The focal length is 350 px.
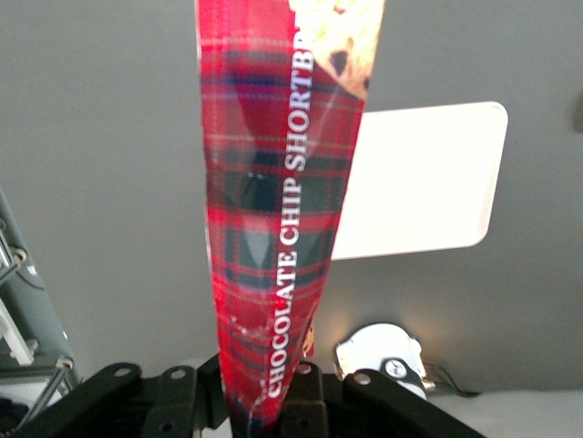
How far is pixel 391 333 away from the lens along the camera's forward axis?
722 millimetres

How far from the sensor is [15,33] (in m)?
0.466

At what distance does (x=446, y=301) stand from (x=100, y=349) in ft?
2.288

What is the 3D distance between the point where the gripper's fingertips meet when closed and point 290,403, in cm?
7.2

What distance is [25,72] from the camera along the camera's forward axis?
48.6cm

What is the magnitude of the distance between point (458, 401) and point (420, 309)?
27.1cm

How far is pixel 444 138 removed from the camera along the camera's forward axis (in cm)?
54.6

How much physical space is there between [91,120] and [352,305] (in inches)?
21.41

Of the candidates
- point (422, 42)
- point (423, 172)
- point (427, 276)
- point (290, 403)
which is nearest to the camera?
point (290, 403)

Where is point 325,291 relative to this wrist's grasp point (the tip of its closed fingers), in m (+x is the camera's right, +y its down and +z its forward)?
(0.072, 0.077, 0.511)

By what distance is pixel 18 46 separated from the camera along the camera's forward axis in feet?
1.551

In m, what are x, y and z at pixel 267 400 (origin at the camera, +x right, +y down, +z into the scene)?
(-0.006, 0.042, 0.084)

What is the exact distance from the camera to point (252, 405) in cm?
8.5

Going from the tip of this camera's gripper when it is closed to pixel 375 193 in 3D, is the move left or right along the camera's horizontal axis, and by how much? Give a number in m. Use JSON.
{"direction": "right", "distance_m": 0.147}

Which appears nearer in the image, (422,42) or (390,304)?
(422,42)

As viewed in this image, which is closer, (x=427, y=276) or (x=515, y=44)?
(x=515, y=44)

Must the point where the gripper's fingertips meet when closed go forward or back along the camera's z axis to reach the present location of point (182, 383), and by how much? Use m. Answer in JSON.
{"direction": "back", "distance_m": 0.057}

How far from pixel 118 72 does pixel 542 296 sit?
0.840 m

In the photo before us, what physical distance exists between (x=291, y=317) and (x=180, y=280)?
23.87 inches

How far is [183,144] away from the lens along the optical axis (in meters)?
0.532

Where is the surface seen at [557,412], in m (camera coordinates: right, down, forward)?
(0.559, 0.402, 0.750)

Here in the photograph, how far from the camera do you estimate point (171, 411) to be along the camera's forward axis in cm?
9.2

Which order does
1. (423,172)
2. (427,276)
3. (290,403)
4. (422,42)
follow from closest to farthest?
(290,403)
(422,42)
(423,172)
(427,276)

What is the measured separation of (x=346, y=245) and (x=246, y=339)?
560mm

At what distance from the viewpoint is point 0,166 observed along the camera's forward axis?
0.536 meters

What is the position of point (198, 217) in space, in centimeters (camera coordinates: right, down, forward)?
(-15.9, -1.0, 58.7)

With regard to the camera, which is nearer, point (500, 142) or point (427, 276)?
point (500, 142)
